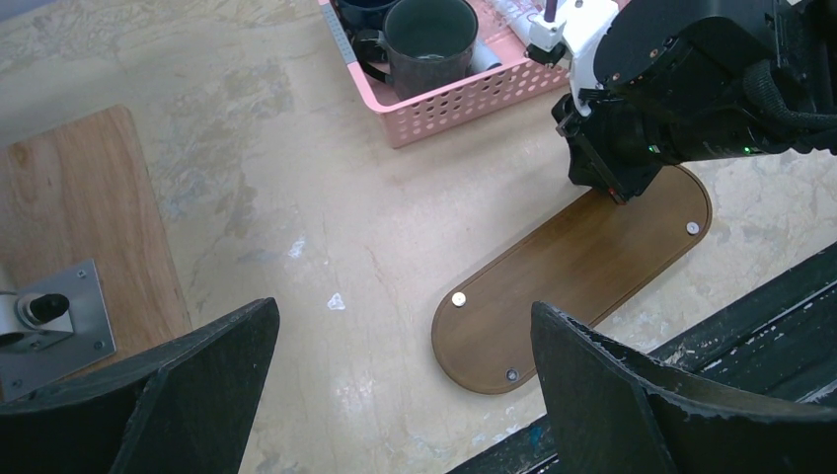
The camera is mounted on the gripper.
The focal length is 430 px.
How big is the gap between the gripper tips and the metal bracket at (x=49, y=321), in millimetres? -> 385 mm.
What forward distance along the approach axis separates the fingertips from the light wooden board at (x=89, y=217), in millimetres? -> 223 mm.
how far left-right is the light wooden board at (x=89, y=217) relative to the hand
Answer in millimetres. -> Left 336 mm.
